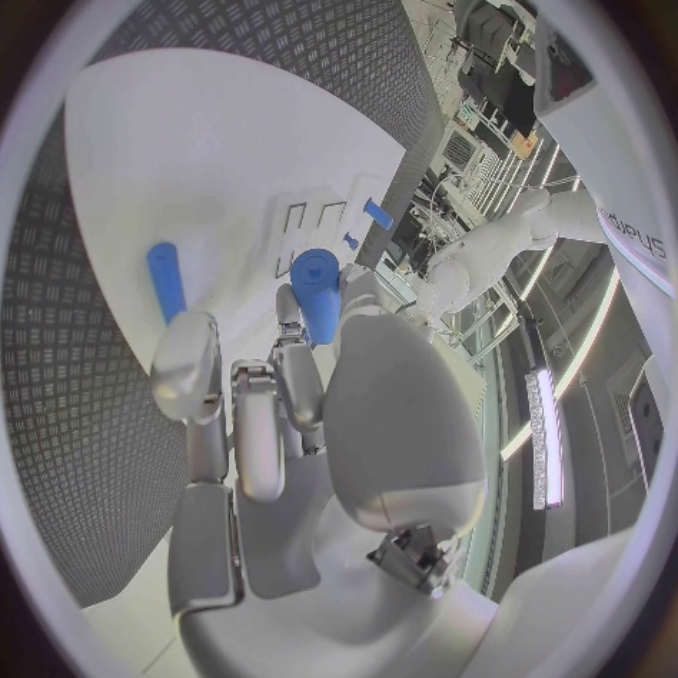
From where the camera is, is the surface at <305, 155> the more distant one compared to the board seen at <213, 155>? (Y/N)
Y

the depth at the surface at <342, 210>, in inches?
6.6 in.

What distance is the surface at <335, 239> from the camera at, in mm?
Looks like 234 mm.

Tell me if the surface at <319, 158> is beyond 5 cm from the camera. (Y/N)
Y

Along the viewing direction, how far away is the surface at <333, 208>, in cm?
The camera is 15.5 cm from the surface at <333, 208>.

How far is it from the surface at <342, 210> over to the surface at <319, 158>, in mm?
It's about 51 mm.

